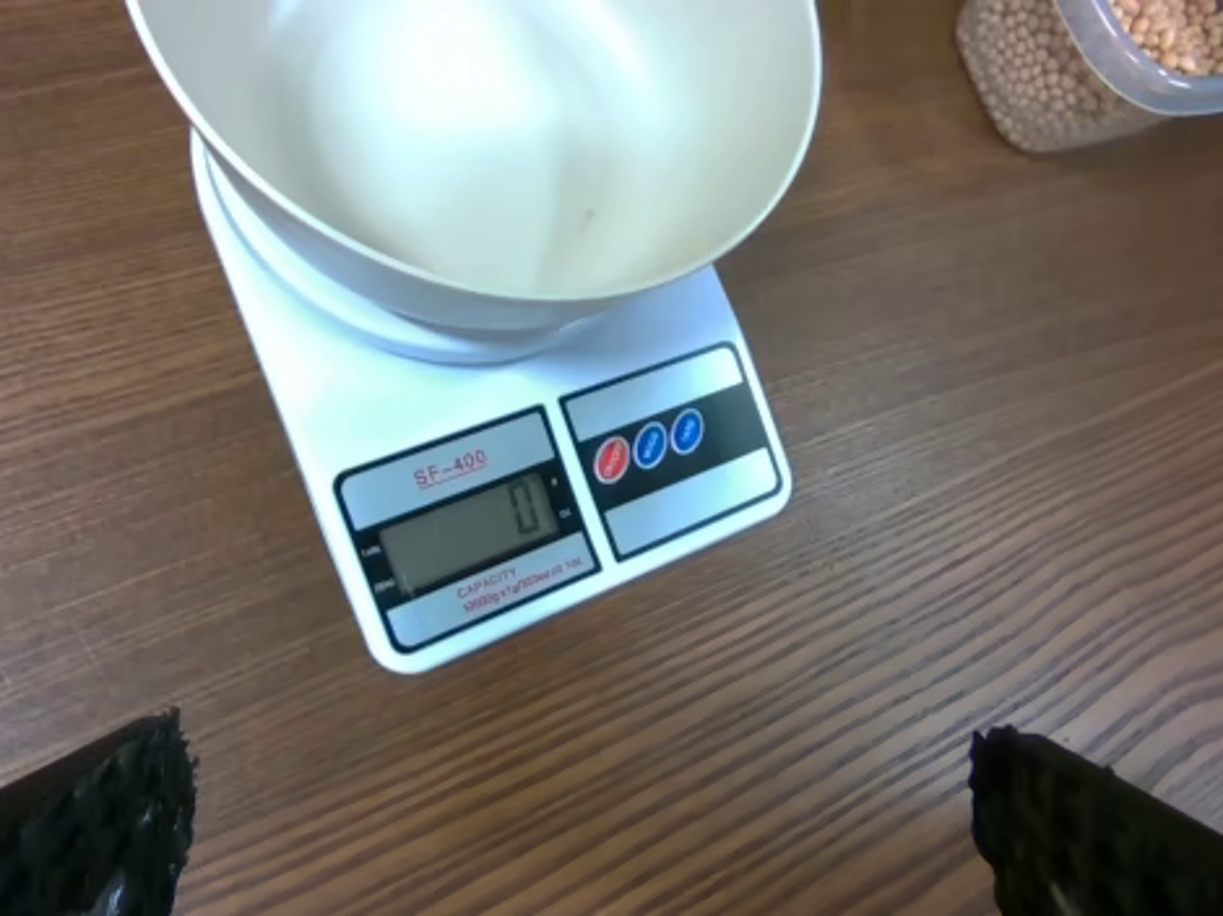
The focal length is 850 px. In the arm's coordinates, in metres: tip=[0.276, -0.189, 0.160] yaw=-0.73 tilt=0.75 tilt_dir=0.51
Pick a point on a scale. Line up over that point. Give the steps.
Scale: at (529, 464)
Going straight down, the gripper lands at: (431, 710)
Offset right in the image ≈ 0.023 m
Offset up in the image ≈ 0.074 m
Image right, in the arm's axes = (cos(yaw), sin(yaw)) = (cos(-0.73), sin(-0.73)) = (0.745, -0.667)
Image up, in the arm's axes = (-sin(yaw), cos(yaw)) = (0.667, 0.745)
Move = offset right · image right + offset up · image up = 0.023 · (0.745, -0.667) + 0.074 · (0.667, 0.745) = (0.066, 0.040) m
Goal = tip + move = (0.276, -0.189) + (0.066, 0.040) = (0.342, -0.149) m
Distance to move = √(0.066² + 0.040²) = 0.077 m
Already lined up (within 0.02 m)? 0.077 ≥ 0.02, so no
